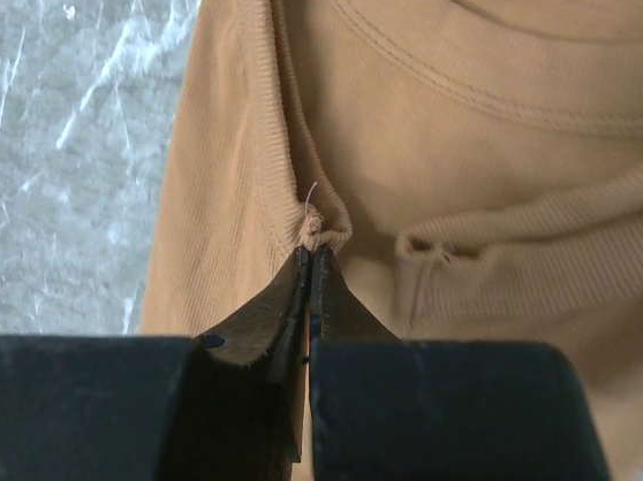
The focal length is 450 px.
Q: If this photo were flipped top-to-bottom, on which side of centre would the cloth @ (475, 89) be: right or left?
A: Right
Q: If the gripper moved sideways into the ribbed neckline @ (605, 89), which side of the gripper, left or right, would lead into the contact, as the camera sees it?
A: Right
